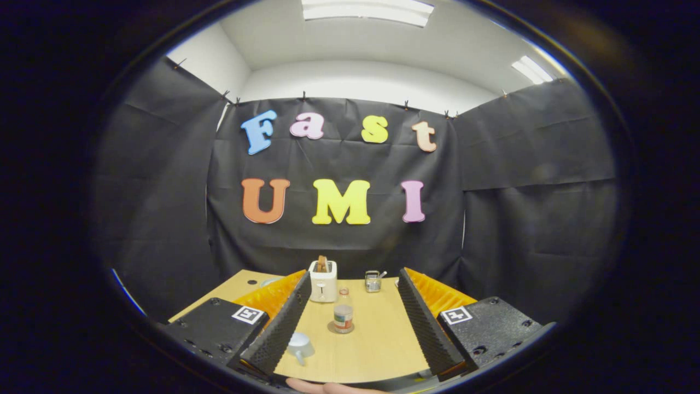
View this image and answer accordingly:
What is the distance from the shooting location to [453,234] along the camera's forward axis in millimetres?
1115

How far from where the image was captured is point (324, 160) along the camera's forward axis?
1.073 m

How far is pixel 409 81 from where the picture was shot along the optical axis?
1248 mm

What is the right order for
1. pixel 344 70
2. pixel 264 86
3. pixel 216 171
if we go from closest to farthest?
pixel 216 171 → pixel 264 86 → pixel 344 70

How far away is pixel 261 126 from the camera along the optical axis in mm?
1034

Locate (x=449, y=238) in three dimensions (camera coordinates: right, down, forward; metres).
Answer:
(0.655, 0.276, 1.109)

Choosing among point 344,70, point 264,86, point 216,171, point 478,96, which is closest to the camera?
point 216,171

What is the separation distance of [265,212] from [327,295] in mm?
658

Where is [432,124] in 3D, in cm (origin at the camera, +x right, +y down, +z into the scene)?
(62.5, -73.2, 121.6)

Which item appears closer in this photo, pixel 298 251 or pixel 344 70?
pixel 298 251

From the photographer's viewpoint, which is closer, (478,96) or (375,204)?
(375,204)

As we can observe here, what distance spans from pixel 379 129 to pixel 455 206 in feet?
2.701

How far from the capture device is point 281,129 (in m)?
1.052

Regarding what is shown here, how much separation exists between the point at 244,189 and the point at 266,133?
1.510 feet

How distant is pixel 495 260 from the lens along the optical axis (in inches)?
32.28

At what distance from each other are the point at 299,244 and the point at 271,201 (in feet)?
1.109

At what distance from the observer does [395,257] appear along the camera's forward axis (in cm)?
105.1

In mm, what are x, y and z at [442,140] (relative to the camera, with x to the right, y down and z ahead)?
(675, -560, 1197)

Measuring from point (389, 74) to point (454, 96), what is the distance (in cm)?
70.1

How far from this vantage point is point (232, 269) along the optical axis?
909mm

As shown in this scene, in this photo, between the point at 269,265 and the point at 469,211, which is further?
the point at 469,211

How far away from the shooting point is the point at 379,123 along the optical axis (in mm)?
1153

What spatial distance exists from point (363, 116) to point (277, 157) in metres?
0.679
